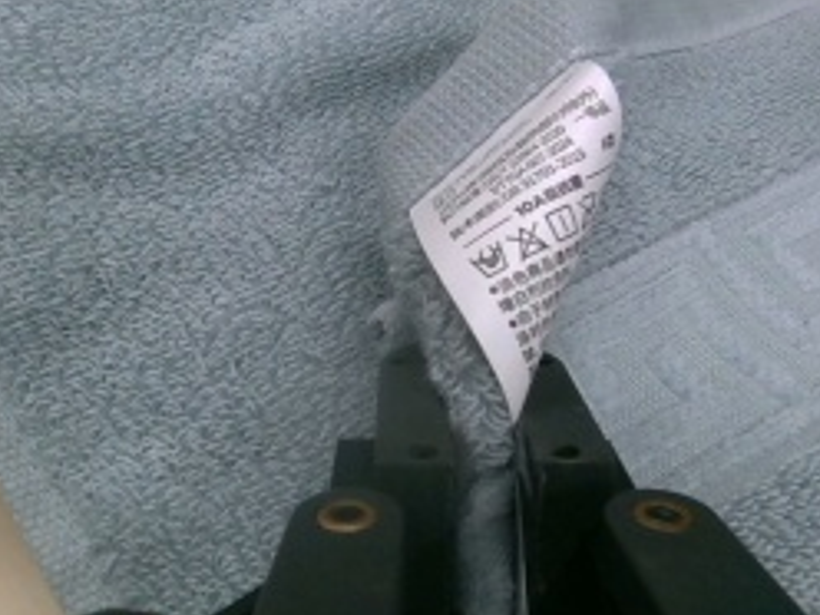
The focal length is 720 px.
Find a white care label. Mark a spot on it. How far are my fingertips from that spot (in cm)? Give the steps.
Where the fingertips would meet: at (458, 405), depth ≈ 11.4 cm
White care label: at (533, 226), depth ≈ 9.7 cm
Forward = object depth - fingertip depth = 9.7 - 11.4 = -1.7 cm
Right of the fingertips ≈ 0.9 cm
Down from the fingertips ≈ -2.5 cm
Distance = √(forward² + right² + down²) = √((-1.7)² + 0.9² + (-2.5)²) = 3.2 cm
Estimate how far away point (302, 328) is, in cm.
10.6
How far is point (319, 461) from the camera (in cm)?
9.4
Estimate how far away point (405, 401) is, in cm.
9.2
